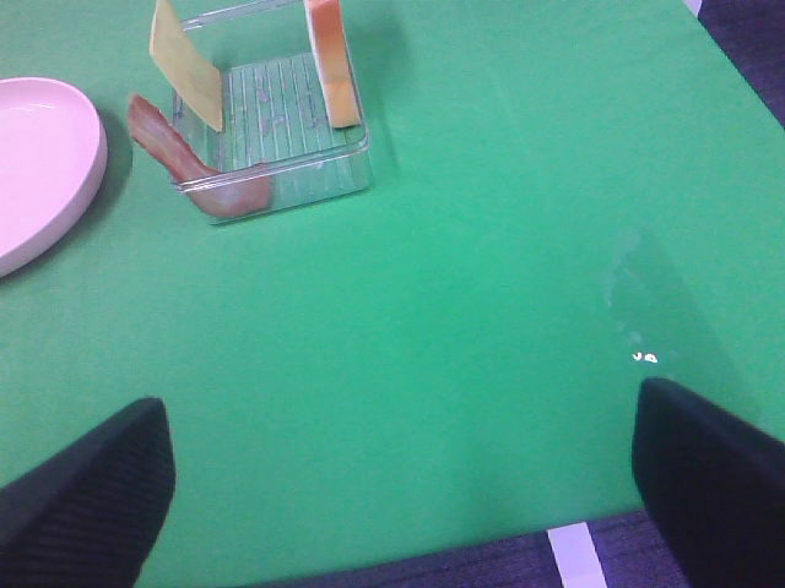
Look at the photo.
How much space is there between your fingertips and the cheese at (325, 25)?

13.0 in.

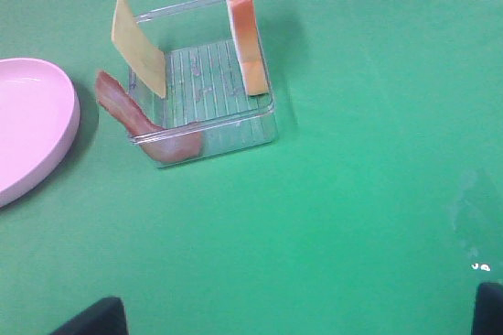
How much space is there between your fingertips and the cheese at (244, 45)?

13.4 in.

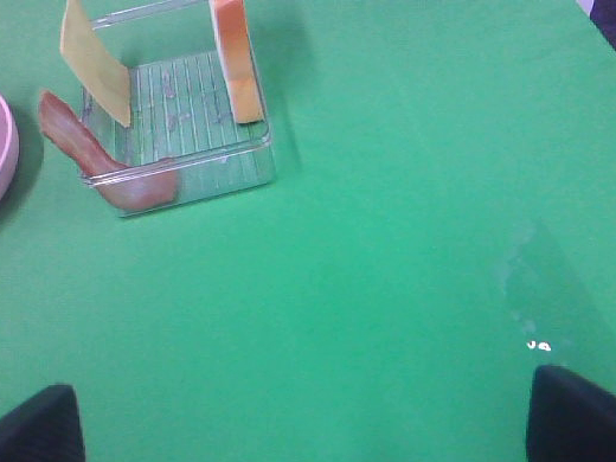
How much space is there between your fingertips and the cheese at (101, 74)?

16.7 in.

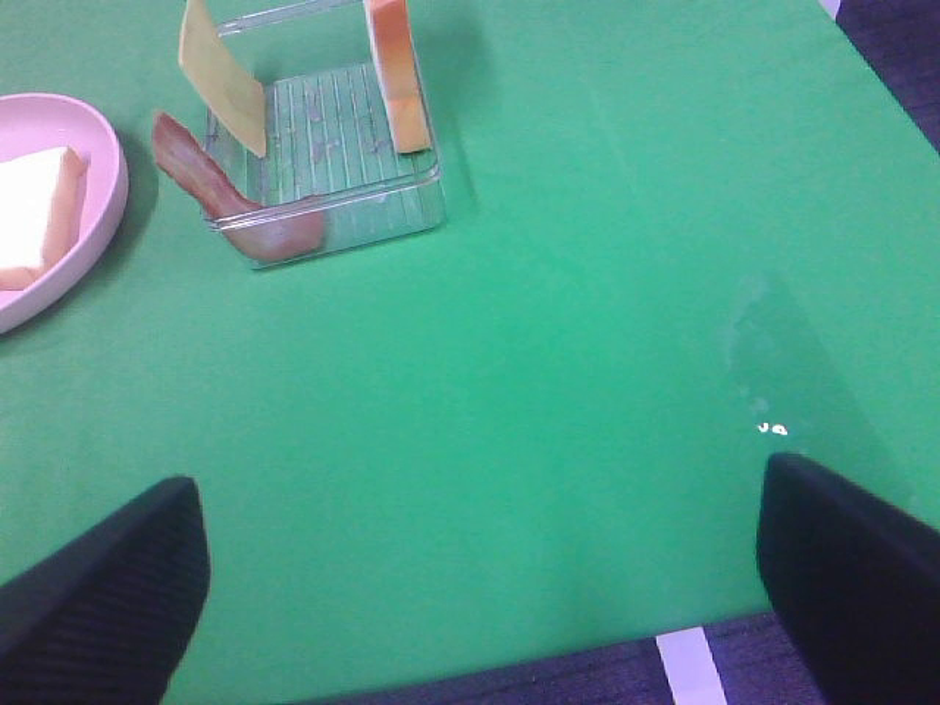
How much space is there between your fingertips and the cheese at (40, 199)?

17.4 in.

